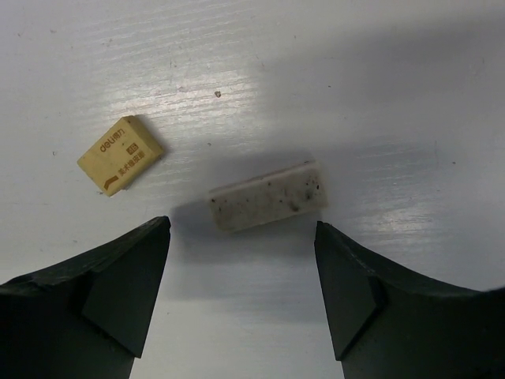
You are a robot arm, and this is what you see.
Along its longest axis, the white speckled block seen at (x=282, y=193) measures 5 cm.
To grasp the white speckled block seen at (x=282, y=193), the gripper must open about 2 cm.
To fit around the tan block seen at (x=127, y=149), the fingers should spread 2 cm.
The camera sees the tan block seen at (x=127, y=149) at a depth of 14 cm.
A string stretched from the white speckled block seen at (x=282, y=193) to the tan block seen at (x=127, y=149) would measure 7 cm.
